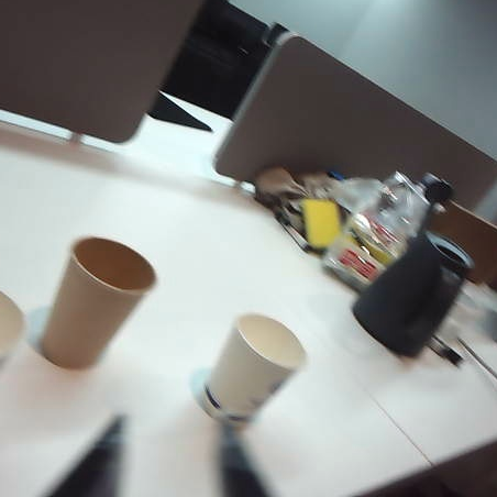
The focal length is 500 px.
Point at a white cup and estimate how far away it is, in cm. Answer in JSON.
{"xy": [246, 382], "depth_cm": 41.8}
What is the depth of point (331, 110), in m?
1.119
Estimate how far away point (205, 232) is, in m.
0.814
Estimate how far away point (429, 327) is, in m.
0.748
